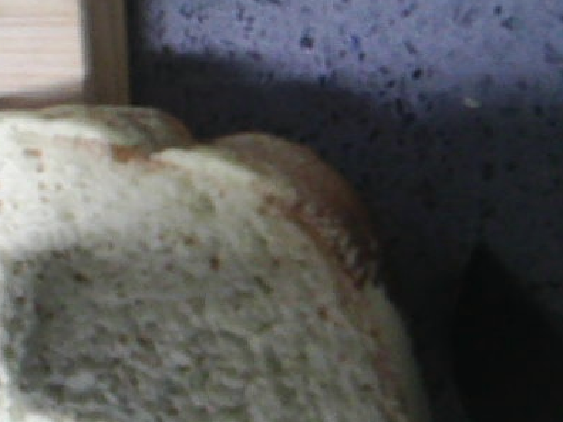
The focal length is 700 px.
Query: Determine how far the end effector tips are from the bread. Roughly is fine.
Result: 4 mm.
